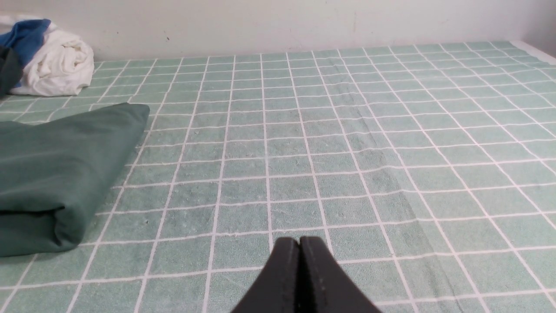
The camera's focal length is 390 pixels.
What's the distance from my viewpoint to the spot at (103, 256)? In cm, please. Around 32.0 centimetres.
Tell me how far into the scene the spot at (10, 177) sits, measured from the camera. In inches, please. 13.2 inches from the camera.
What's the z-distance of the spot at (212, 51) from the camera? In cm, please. The camera is 73.7 centimetres from the spot at (212, 51).
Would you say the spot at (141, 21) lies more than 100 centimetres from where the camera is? No.
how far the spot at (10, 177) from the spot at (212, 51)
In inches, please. I get 18.5 inches.
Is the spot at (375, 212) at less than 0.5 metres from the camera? Yes.
